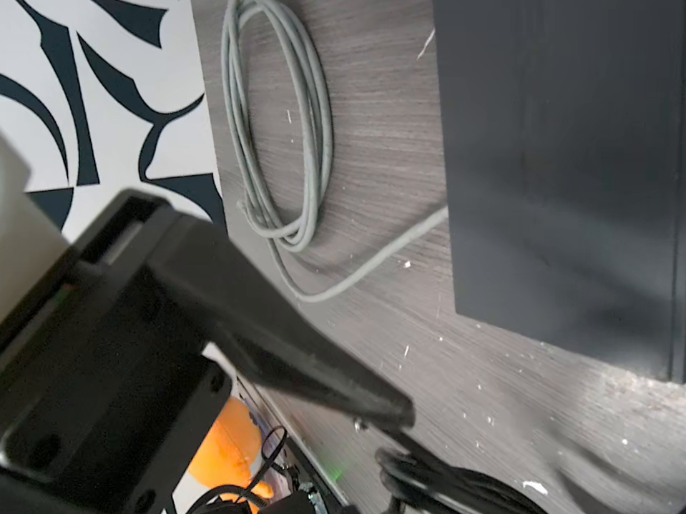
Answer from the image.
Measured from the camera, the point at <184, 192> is 69.4 centimetres away.
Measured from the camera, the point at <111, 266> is 14.1 centimetres away.
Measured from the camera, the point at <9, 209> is 9.2 centimetres away.
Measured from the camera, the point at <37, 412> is 11.9 centimetres away.
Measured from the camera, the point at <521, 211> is 17.1 centimetres away.
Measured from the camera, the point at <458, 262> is 20.9 centimetres away.
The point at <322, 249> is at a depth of 39.8 centimetres.
